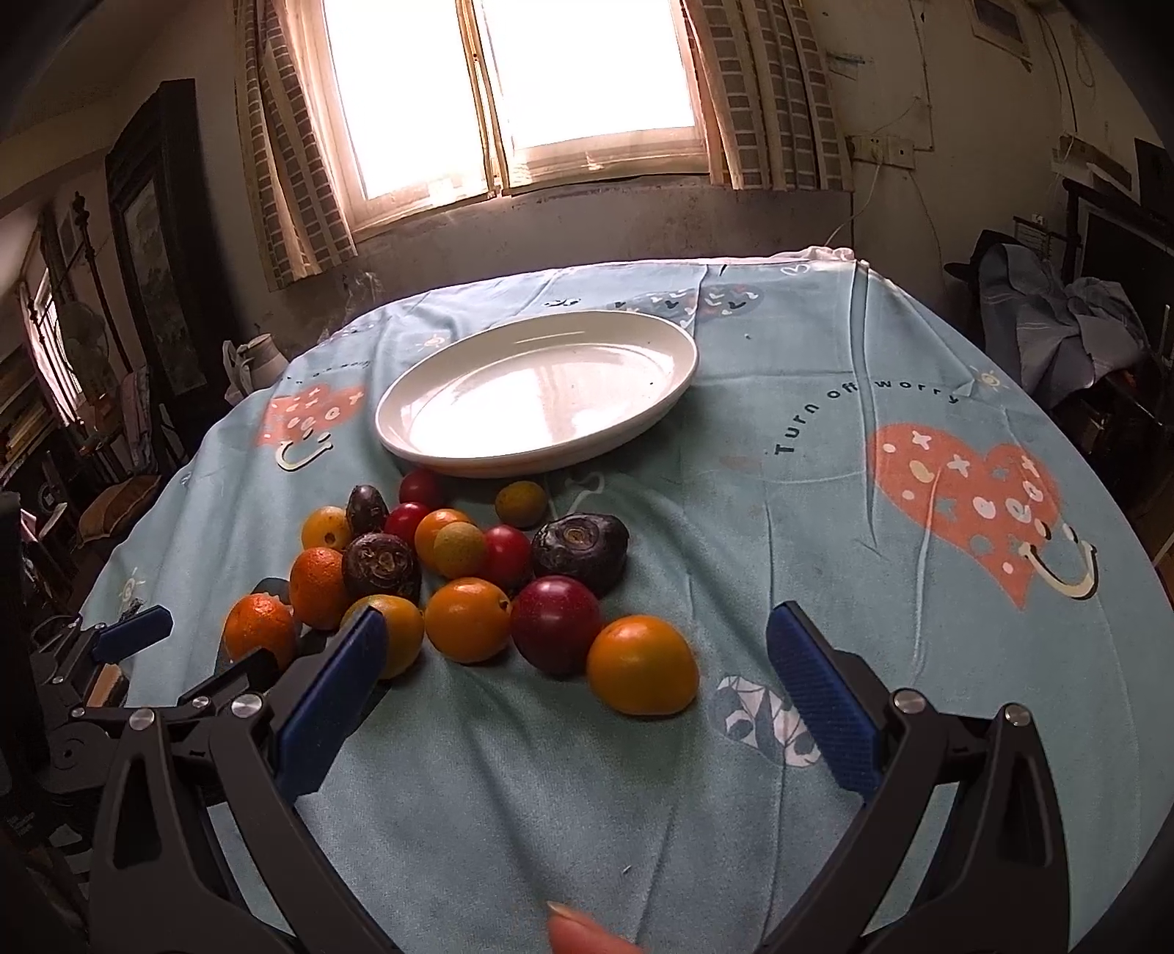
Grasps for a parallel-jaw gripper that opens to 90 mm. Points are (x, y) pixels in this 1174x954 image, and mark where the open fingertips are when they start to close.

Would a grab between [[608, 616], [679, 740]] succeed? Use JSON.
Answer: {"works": false, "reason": "blocked"}

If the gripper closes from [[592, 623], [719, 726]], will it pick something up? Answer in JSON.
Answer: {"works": false, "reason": "blocked"}

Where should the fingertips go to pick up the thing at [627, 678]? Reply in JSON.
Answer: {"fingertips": [[561, 690], [719, 655]]}

